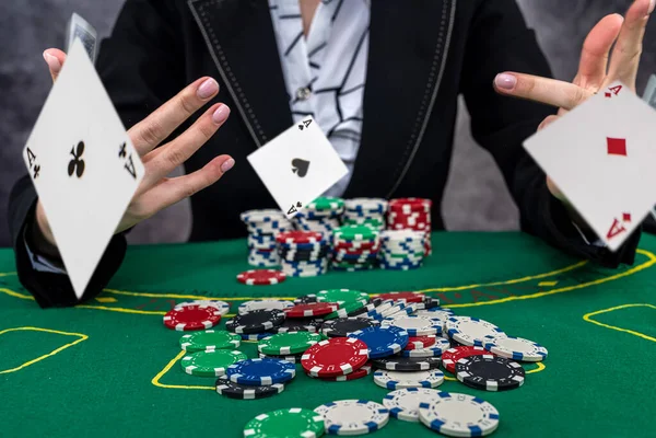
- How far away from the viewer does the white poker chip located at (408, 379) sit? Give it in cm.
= 52.5
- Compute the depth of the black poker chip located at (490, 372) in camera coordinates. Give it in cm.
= 52.3
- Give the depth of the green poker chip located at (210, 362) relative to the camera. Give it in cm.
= 54.7
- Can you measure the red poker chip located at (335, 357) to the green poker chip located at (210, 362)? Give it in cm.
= 7.1
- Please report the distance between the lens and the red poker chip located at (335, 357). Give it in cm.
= 53.8
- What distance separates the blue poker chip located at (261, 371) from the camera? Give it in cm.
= 52.9
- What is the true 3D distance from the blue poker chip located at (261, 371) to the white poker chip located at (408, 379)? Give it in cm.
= 8.0
